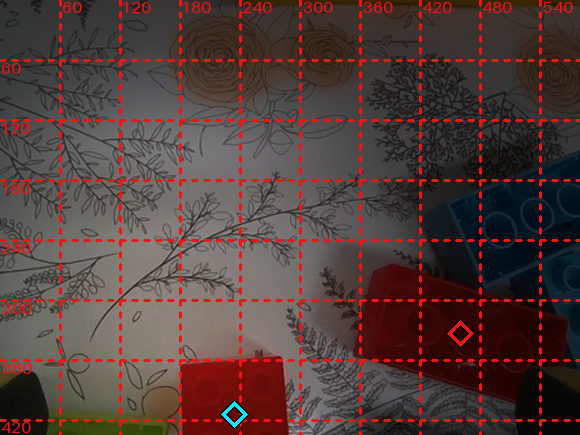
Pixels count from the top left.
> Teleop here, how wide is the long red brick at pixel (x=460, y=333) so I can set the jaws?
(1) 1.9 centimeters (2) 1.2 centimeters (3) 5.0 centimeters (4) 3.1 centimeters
(4)
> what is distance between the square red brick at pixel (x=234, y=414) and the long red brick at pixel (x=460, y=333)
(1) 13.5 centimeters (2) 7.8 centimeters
(2)
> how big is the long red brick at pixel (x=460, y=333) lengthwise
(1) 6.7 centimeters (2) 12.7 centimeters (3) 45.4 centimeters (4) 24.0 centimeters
(1)
